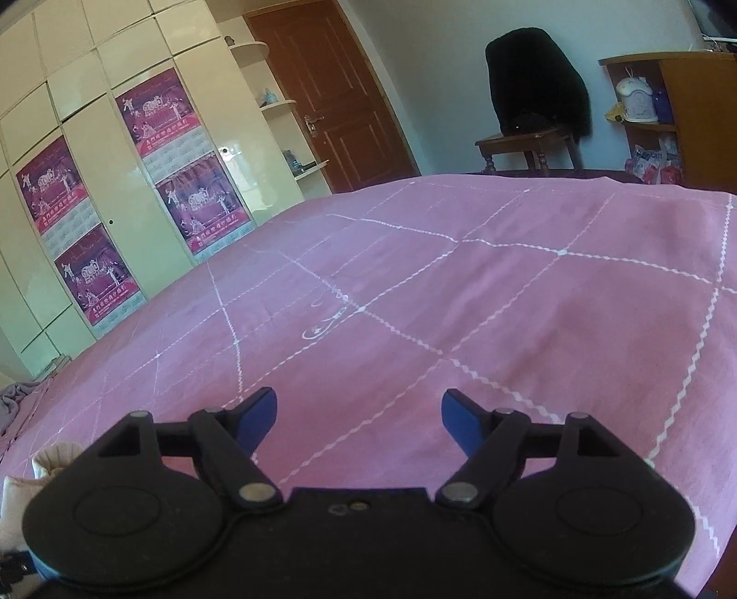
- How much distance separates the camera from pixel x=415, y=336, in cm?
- 24.8 cm
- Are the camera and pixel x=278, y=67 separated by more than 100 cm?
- yes
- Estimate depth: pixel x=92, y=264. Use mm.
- 1454 mm
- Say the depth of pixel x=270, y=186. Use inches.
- 73.0 in
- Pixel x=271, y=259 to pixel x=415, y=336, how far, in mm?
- 480 mm
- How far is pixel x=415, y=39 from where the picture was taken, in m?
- 1.882 m
